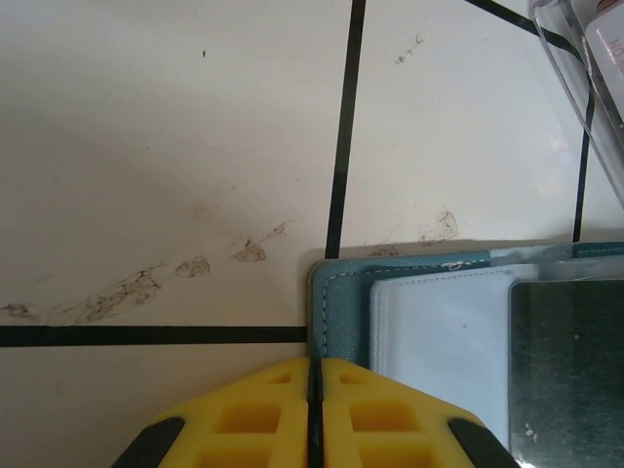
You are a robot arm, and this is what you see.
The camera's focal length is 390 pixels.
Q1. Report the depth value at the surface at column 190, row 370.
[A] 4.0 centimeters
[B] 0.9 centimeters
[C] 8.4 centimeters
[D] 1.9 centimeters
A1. C

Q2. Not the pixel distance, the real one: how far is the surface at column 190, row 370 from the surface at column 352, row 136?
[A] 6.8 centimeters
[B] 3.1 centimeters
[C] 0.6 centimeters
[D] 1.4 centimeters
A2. A

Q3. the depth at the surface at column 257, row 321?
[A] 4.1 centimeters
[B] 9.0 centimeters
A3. B

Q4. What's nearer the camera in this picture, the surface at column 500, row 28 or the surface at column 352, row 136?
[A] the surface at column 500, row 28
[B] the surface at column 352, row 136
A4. B

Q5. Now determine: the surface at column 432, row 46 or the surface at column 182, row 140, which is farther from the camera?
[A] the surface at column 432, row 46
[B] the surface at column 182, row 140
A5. A

